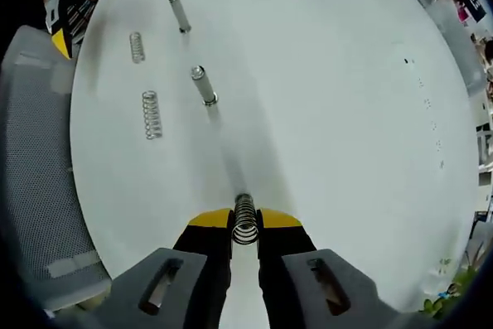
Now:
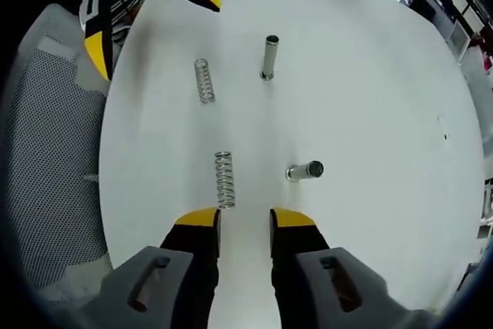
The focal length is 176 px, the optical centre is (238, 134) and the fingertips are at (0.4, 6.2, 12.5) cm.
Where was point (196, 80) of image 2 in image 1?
[131, 48]
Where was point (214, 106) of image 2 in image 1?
[144, 63]
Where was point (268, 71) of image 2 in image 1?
[185, 25]
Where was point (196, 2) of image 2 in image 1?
out of view
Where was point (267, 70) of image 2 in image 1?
[183, 24]
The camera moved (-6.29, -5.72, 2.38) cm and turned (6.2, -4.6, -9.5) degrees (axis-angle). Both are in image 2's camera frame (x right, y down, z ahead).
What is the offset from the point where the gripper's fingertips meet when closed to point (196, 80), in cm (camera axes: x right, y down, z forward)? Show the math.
In image 1: (131, 48)
Lens distortion: too large to triangulate
Estimated depth: about 19.1 cm
Right of the camera: about -4.7 cm
Down from the camera: about -6.1 cm
Offset = (right, down, depth) - fingertips = (-4.7, -6.1, 19.1) - (0.4, 6.2, 12.5) = (-5.1, -12.3, 6.6) cm
Between the fingers? no
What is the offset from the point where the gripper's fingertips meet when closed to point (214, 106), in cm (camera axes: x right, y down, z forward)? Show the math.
In image 1: (144, 63)
Lens distortion: too large to triangulate
Estimated depth: about 18.1 cm
Right of the camera = (x - centre x) * depth / focal length = (214 - 238) * 18.1 / 176 = -2.5 cm
Down from the camera = (y - centre y) * depth / focal length = (106 - 134) * 18.1 / 176 = -2.9 cm
Offset = (right, down, depth) - fingertips = (-2.5, -2.9, 18.1) - (0.4, 6.2, 12.5) = (-2.9, -9.1, 5.6) cm
Between the fingers? no
